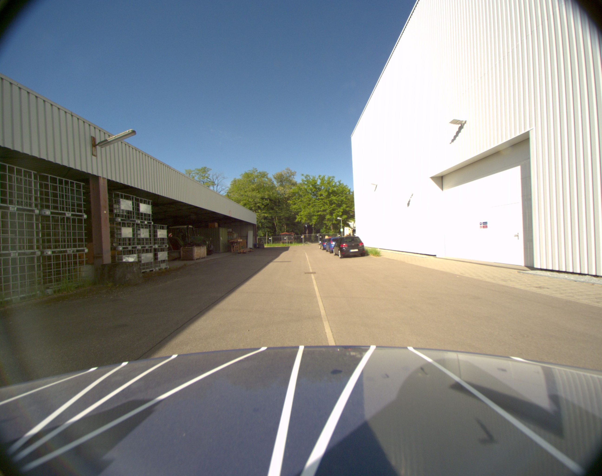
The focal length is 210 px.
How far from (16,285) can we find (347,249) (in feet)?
44.6

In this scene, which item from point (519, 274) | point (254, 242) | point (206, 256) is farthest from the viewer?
point (254, 242)

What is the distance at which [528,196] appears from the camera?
719 cm

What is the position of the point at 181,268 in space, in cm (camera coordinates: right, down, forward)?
(-701, 161, 1224)

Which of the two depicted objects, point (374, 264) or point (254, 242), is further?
point (254, 242)

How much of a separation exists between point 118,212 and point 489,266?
49.3ft

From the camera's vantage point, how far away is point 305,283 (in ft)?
26.2

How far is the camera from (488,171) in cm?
866

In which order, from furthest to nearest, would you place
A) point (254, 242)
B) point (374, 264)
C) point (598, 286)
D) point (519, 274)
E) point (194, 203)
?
point (254, 242)
point (194, 203)
point (374, 264)
point (519, 274)
point (598, 286)

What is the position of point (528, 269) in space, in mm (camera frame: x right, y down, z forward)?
(7819, 997, 7318)

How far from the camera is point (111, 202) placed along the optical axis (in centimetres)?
825

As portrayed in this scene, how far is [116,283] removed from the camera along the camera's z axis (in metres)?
7.24

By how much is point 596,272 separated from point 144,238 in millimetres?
15128

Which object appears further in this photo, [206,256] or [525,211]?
[206,256]

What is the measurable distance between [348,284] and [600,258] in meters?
6.09

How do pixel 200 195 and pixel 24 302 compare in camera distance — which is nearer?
pixel 24 302

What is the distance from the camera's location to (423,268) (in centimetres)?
936

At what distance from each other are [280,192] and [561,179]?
151ft

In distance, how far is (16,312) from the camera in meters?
5.11

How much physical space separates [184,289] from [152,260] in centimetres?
453

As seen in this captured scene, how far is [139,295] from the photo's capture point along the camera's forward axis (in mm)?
6572

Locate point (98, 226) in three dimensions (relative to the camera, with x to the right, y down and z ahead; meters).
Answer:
(-7.41, -0.50, 7.69)

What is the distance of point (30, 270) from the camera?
5642 millimetres
